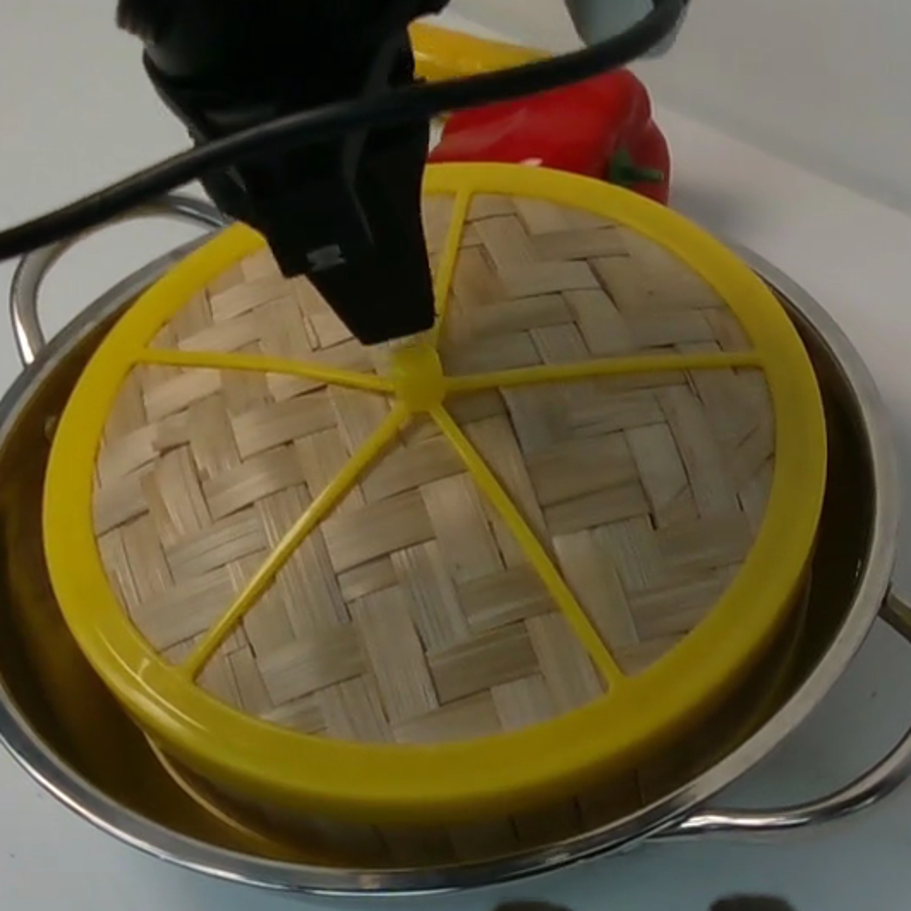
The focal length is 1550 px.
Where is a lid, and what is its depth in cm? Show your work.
Position in the image: (434, 551)
Endpoints: (64, 613), (817, 388)
Apparent size = sqrt((817 - 64)^2 + (613 - 388)^2) = 786 px
True size: about 22.1 cm
Depth = focal length * true size / apparent size = 1550 * 22.1 / 786 = 43.6 cm
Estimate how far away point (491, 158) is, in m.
0.591
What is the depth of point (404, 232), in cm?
37.5
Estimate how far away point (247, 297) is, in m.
0.491
